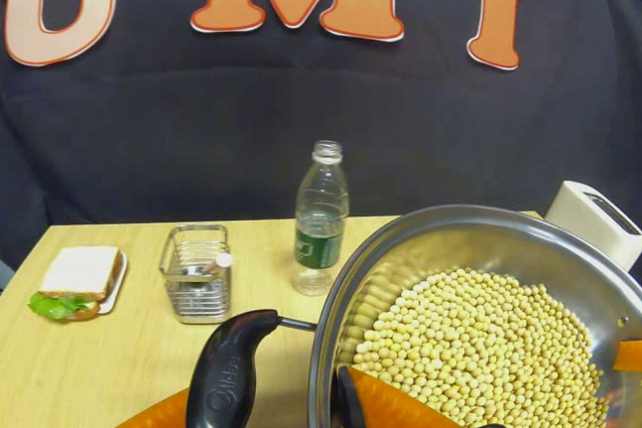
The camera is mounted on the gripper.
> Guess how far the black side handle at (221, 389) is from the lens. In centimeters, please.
9.4 cm
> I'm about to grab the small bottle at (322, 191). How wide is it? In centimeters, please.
5.4 cm
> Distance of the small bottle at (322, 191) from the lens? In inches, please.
12.8 in
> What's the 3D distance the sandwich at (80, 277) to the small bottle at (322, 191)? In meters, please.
0.339 m
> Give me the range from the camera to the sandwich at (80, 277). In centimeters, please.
36.8 cm
